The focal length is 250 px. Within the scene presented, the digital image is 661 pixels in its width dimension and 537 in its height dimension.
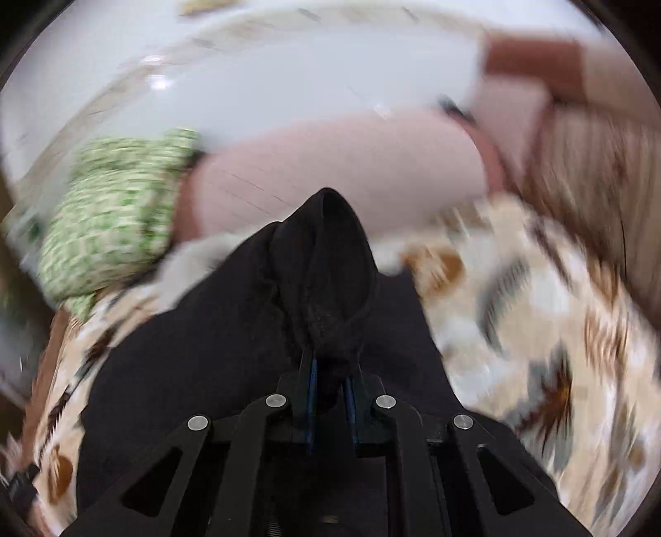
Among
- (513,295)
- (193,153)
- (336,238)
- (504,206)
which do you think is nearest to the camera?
(336,238)

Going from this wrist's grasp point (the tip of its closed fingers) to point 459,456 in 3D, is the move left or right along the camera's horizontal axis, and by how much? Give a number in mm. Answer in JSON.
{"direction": "right", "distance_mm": 34}

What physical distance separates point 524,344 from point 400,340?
0.180 meters

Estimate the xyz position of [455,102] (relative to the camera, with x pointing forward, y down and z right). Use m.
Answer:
(0.583, -0.587, 0.412)

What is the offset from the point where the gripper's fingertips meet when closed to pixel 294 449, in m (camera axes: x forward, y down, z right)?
(-0.068, 0.010, -0.010)

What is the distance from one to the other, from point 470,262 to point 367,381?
380 mm

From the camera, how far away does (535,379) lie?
209 millimetres

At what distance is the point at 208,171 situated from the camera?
468 mm

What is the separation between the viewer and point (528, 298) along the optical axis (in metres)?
0.295

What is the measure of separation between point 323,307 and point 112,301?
57.4 cm

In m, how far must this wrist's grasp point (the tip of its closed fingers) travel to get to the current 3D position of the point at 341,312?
0.024

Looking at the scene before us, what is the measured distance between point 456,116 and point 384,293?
64.4 centimetres

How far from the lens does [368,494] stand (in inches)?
3.73

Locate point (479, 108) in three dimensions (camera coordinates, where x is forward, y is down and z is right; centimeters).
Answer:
(53.2, -54.0, 46.9)

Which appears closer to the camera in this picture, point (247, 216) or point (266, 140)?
point (247, 216)

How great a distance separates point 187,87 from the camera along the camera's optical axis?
468mm

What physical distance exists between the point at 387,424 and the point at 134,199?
51.4 cm

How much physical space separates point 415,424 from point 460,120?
2.460ft

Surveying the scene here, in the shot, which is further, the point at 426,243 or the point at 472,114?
the point at 472,114

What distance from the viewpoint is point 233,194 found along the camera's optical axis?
1.460 feet

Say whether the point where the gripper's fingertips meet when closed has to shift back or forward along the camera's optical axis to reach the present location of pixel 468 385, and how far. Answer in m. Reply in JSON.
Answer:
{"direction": "forward", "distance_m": 0.104}

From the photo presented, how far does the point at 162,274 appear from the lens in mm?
355

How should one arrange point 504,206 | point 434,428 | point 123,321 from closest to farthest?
point 434,428
point 123,321
point 504,206

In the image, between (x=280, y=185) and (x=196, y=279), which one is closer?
(x=196, y=279)

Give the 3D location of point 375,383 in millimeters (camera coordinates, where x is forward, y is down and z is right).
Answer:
(86, 36, 17)

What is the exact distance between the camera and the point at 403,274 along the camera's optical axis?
0.306 metres

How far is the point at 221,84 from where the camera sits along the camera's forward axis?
48.9cm
